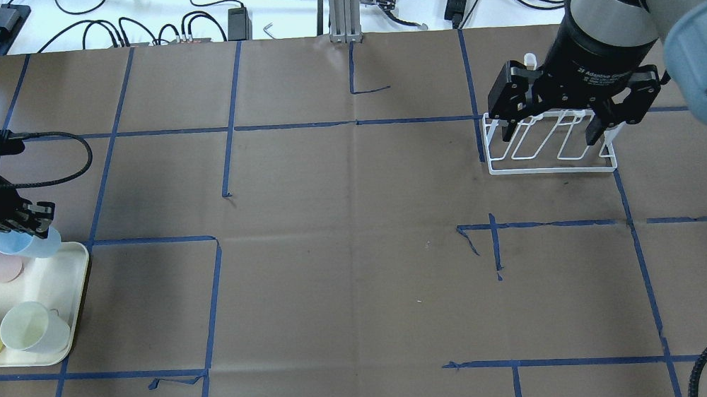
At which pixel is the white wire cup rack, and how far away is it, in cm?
(551, 143), 93.7 cm
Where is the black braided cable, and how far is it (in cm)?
(695, 386), 32.5 cm
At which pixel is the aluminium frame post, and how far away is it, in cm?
(344, 25), 102.9 cm
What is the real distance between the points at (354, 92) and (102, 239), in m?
0.565
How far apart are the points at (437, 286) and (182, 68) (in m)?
0.725
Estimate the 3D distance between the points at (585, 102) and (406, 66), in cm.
62.0
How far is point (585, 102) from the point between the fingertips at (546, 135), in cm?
8.7
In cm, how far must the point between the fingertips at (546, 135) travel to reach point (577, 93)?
12.3
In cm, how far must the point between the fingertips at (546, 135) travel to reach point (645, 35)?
18.8
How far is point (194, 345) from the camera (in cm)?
81.7
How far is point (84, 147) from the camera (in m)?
1.004
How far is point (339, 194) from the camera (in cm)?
91.7
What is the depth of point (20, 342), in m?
0.778
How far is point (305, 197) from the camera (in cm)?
91.9
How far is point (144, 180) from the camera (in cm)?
95.4
